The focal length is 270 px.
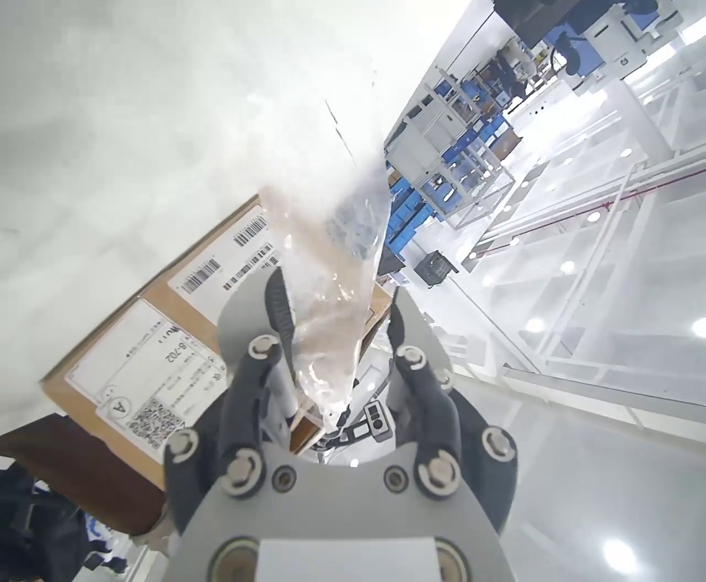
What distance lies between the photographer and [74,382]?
0.17m

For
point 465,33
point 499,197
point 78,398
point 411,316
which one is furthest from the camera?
point 499,197

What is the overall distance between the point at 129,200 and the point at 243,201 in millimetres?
111

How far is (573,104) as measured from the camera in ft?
15.49

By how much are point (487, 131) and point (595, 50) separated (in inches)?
81.08

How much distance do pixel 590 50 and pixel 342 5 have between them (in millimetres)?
4286

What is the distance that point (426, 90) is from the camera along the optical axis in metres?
3.39

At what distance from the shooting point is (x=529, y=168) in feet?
18.19

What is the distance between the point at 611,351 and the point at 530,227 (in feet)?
9.57

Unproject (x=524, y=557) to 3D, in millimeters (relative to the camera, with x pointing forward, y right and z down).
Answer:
(2791, 2142, 3119)

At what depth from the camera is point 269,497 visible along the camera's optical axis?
5.5 centimetres

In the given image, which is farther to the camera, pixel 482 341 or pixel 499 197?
pixel 482 341

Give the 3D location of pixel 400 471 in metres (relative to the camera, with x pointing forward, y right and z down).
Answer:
(0.061, 0.013, 0.042)

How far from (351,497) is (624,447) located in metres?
4.30

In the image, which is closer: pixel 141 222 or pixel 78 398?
pixel 141 222

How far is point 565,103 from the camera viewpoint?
479.1 cm

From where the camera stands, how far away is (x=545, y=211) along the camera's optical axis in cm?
491.7

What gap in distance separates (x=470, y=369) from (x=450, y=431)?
5.92 m

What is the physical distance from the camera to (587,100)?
450.3cm

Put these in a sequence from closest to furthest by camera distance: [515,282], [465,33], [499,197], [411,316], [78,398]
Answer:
[411,316] < [78,398] < [465,33] < [499,197] < [515,282]

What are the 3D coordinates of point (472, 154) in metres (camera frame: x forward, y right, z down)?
(4.216, 2.105, -2.290)

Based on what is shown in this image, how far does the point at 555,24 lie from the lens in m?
2.17

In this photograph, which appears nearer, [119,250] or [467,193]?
[119,250]
